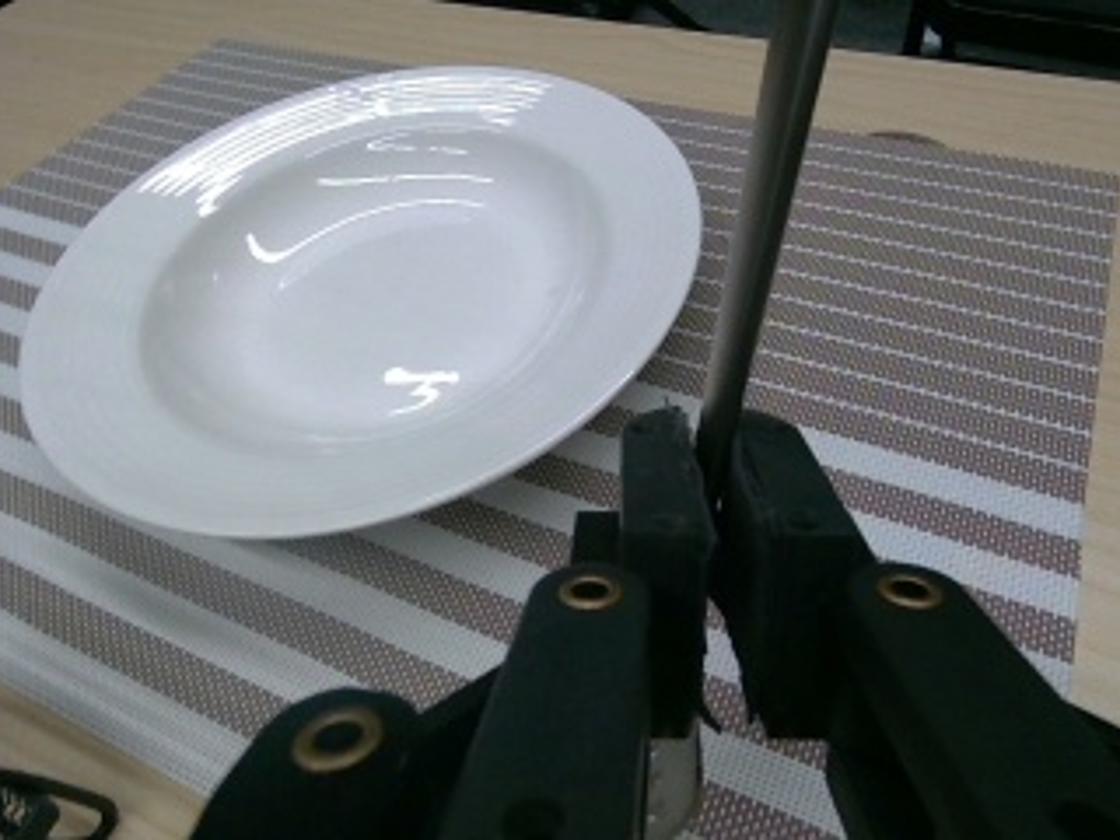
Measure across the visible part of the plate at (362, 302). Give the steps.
Actual size ~ 20.3 cm
Opposite edges: (32, 433), (688, 171)
Size in pixels = sqrt((688 - 32)**2 + (433 - 171)**2) = 706 px
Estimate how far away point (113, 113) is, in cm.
37.7
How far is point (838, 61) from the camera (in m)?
0.349
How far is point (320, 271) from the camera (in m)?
0.277
